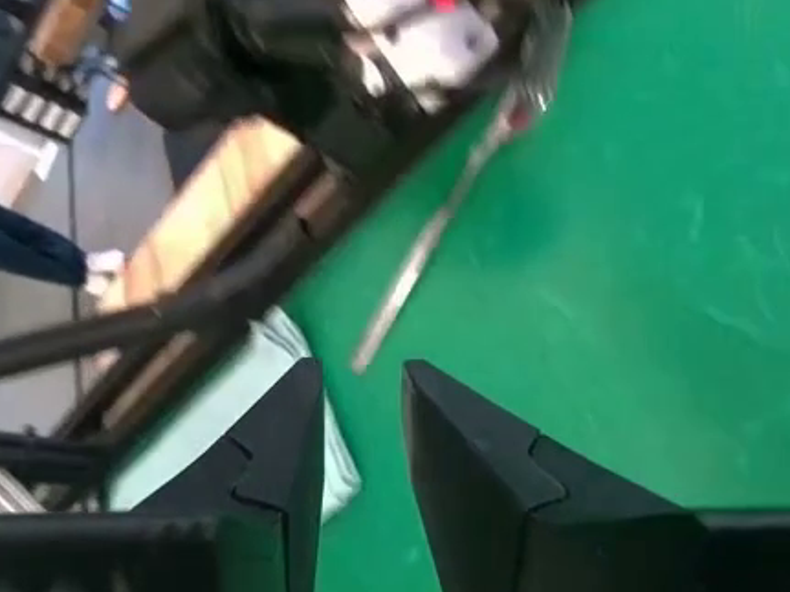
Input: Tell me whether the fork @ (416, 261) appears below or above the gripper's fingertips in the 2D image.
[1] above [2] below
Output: [1] above
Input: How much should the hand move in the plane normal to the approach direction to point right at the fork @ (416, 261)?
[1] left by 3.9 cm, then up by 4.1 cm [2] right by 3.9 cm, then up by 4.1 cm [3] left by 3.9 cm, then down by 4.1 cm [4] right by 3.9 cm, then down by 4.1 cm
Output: [4] right by 3.9 cm, then down by 4.1 cm
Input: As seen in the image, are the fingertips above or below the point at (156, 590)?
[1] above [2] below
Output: [1] above
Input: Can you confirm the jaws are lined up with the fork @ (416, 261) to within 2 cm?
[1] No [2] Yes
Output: [1] No
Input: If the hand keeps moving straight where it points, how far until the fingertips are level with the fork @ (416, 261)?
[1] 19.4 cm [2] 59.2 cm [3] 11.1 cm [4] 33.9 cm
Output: [1] 19.4 cm
